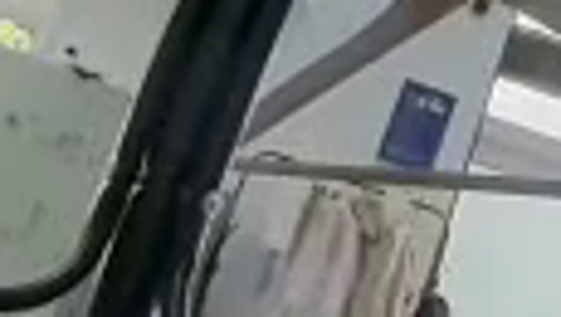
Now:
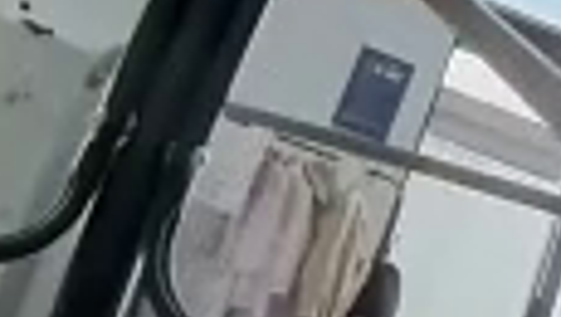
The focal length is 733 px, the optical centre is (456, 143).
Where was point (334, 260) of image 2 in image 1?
[382, 293]
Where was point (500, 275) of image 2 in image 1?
[550, 304]
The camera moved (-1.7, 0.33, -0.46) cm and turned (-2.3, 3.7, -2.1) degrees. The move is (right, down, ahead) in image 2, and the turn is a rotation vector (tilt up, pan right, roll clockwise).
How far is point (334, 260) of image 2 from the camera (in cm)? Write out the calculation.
Match in image 1: (382, 293)
Lens distortion: small
With the camera's turn undone = (382, 293) rotated by (2.3, -3.7, 2.1) degrees = (330, 260)
Disparity in x = 330 - 334 = -4 px, too small to triangulate
Depth ≈ 332.2 cm
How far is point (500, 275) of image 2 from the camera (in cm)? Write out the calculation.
Match in image 1: (550, 304)
Lens distortion: small
With the camera's turn undone = (550, 304) rotated by (2.3, -3.7, 2.1) degrees = (496, 275)
Disparity in x = 496 - 500 = -4 px, too small to triangulate
Depth ≈ 400.6 cm
